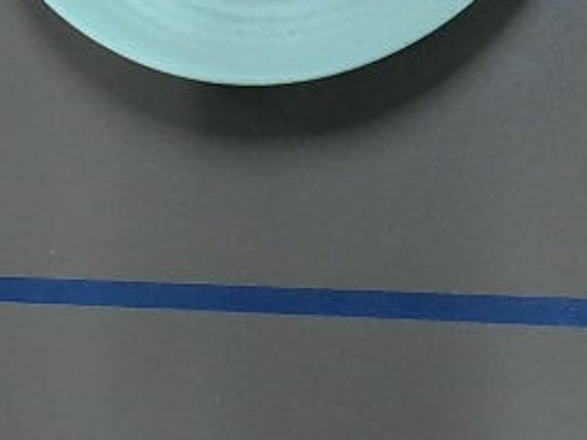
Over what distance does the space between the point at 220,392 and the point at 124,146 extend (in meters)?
0.102

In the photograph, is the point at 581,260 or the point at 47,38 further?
the point at 47,38

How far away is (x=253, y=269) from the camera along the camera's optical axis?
1.260ft

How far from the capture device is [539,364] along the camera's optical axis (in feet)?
1.192

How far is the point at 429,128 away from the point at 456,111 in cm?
1.1

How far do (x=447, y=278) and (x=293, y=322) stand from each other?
60 mm

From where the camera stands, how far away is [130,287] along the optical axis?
0.392 metres

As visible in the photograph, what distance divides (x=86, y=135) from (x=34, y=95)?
0.027m

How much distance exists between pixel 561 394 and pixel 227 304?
5.02 inches

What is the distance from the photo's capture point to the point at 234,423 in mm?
381

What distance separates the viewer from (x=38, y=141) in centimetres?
40.3

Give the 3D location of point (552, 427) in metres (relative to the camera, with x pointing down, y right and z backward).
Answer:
(0.075, 0.093, -0.361)

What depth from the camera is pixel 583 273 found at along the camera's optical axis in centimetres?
36.3

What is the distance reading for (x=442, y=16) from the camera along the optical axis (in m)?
0.349

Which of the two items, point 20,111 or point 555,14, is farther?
point 20,111

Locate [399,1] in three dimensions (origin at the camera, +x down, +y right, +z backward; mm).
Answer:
(-77, 38, -366)

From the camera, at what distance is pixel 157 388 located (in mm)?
387

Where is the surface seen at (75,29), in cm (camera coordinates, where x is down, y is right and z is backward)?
(-7.4, -8.5, -40.4)

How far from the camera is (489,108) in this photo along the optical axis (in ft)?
1.225

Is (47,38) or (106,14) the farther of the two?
(47,38)

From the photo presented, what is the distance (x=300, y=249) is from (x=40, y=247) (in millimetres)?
103
